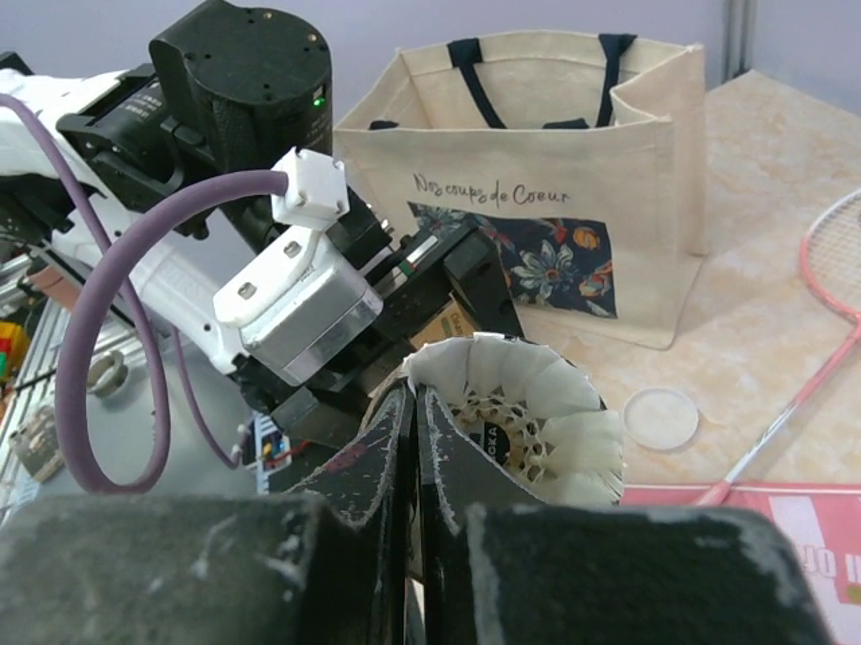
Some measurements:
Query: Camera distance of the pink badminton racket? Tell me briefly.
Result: 54.0 cm.
